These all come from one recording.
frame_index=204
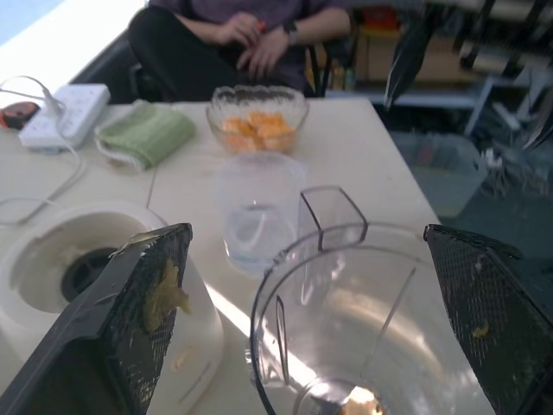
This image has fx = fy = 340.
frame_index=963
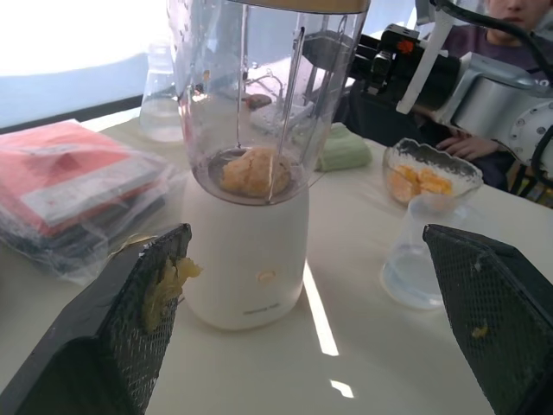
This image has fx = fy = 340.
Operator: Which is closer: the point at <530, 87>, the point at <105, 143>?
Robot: The point at <530, 87>.
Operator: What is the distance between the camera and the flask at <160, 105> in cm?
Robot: ~60 cm.
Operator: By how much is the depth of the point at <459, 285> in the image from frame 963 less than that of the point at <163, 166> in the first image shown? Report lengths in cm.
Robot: 44 cm.
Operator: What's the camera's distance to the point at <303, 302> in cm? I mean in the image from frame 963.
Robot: ~39 cm.
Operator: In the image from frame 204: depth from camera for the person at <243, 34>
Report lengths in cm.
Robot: ~97 cm.
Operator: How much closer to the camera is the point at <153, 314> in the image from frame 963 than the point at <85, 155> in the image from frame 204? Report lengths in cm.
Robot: 46 cm.
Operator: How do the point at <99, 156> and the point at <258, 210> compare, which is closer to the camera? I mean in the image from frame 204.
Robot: The point at <258, 210>.
